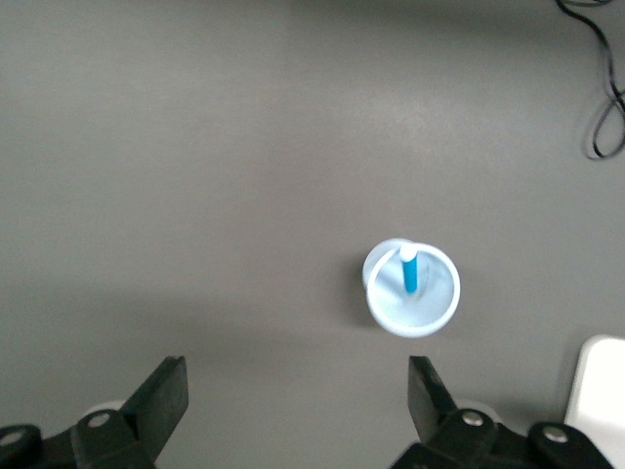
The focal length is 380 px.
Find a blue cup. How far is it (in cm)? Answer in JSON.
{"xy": [430, 303], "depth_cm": 40.5}
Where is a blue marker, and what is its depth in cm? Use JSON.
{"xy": [410, 272], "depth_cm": 37.6}
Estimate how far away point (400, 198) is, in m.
0.455
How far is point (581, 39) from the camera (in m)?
0.438
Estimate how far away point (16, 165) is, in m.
0.455
